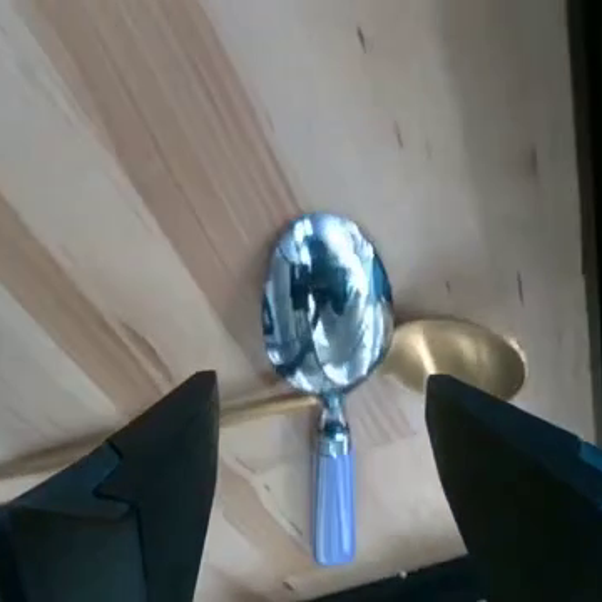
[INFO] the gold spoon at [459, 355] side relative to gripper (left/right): Right
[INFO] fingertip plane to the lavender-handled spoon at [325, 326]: 3.7 centimeters
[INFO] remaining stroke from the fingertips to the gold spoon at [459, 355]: 4.6 centimeters
